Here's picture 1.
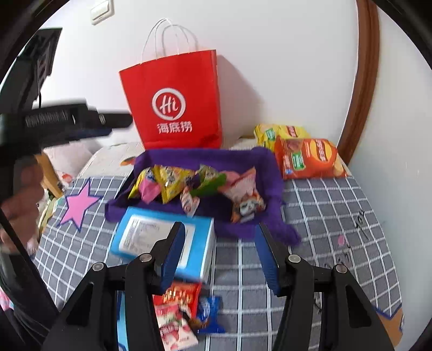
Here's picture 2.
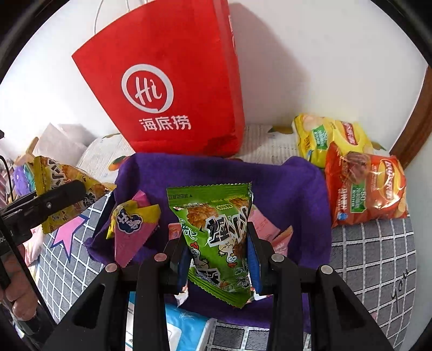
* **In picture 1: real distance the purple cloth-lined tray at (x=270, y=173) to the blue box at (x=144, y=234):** 265 millimeters.
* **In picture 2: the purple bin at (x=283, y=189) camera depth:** 228 millimeters.
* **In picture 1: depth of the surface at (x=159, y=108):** 355 millimeters.
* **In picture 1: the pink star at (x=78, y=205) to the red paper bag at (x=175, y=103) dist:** 386 millimeters.
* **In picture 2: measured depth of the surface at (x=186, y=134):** 253 millimeters.
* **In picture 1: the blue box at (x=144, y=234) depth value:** 224 millimeters.
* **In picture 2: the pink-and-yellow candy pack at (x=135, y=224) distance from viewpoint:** 191 millimeters.
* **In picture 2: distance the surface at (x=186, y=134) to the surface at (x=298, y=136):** 198 millimeters.
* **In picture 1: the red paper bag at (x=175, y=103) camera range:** 345 millimeters.
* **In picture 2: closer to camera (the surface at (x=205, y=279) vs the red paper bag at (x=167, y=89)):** The surface at (x=205, y=279).
